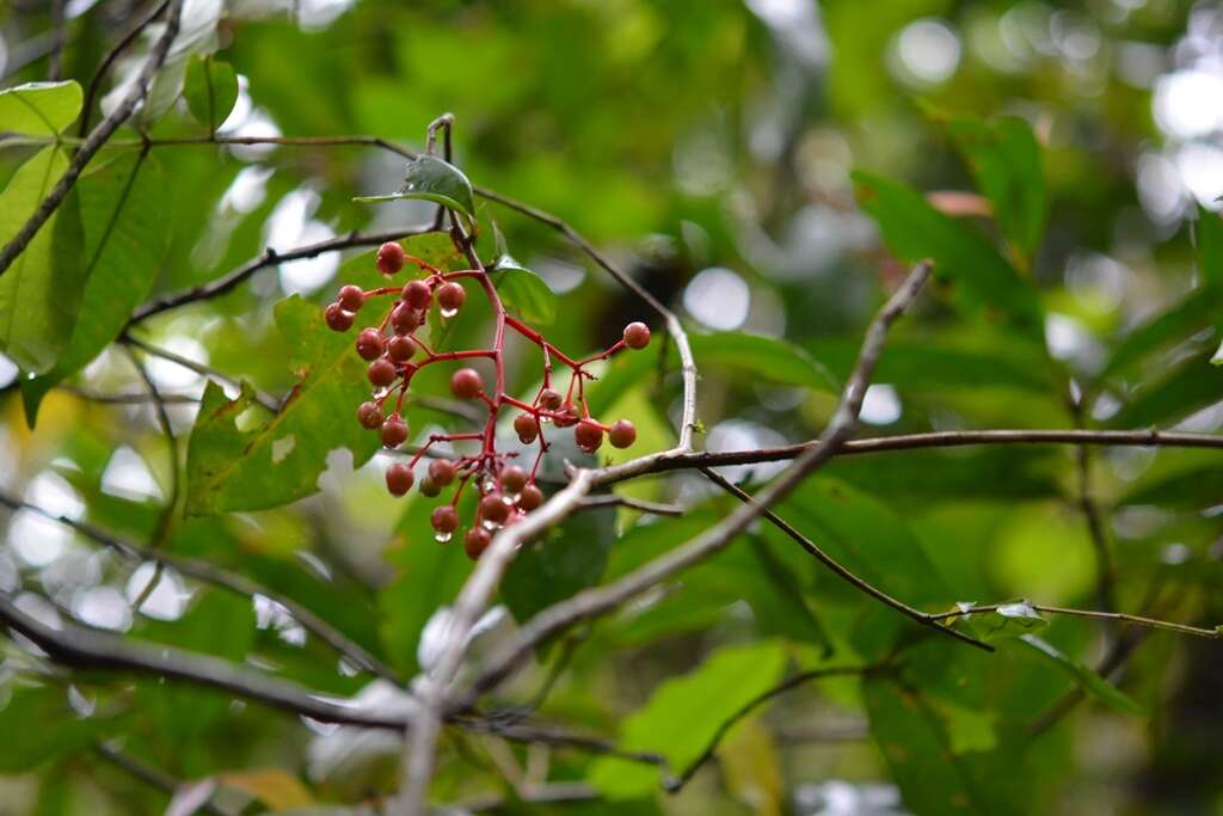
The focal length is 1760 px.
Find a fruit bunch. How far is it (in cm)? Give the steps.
Location: (467, 385)
Edges: (357, 287), (541, 502)
Apparent span = sqrt((541 - 357)**2 + (502 - 287)**2) = 283 px
True span ~ 8.6 cm
Distance = focal length * true span / apparent span = 1760 * 8.6 / 283 = 53.5 cm
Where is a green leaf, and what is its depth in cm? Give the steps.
Location: (111, 261)
Edges: (34, 424), (151, 158)
Apparent span = sqrt((151 - 34)**2 + (424 - 158)**2) = 291 px
True span ~ 10.1 cm
Distance = focal length * true span / apparent span = 1760 * 10.1 / 291 = 61.1 cm
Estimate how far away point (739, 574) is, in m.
0.70
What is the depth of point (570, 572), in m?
0.62
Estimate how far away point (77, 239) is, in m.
0.59
